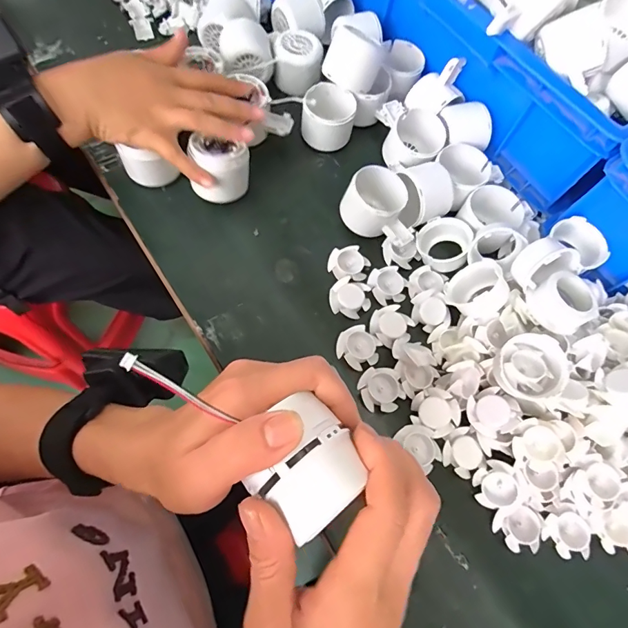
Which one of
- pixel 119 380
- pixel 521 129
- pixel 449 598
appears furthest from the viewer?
pixel 521 129

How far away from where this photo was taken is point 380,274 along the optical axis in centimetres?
41.7

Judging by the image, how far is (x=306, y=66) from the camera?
481 mm

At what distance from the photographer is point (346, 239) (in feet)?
1.42

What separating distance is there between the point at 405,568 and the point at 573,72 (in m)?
0.45

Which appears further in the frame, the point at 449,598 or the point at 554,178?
the point at 554,178

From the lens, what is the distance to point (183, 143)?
0.40 meters

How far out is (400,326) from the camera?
1.302 ft

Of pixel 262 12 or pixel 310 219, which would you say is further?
pixel 262 12

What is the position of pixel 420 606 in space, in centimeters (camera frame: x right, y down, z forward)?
(8.1, 22.2, 31.2)

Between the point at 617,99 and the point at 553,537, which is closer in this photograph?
the point at 553,537

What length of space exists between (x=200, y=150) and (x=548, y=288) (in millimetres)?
335

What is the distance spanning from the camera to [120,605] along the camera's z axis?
22.1 centimetres

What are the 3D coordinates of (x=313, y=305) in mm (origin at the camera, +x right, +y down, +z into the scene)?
(0, -8, 397)

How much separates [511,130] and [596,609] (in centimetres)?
44.9

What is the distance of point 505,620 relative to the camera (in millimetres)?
317

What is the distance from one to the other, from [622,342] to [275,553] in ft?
1.19

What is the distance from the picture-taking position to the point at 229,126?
1.283 ft

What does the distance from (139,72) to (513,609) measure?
1.820 feet

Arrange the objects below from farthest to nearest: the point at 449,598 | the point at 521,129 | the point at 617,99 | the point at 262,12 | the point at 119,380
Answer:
the point at 262,12, the point at 521,129, the point at 617,99, the point at 449,598, the point at 119,380

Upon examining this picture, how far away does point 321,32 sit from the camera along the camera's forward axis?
0.53m

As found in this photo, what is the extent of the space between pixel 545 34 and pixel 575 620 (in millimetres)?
515

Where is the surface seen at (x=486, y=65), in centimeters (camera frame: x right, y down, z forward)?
(17.8, -25.5, 42.2)
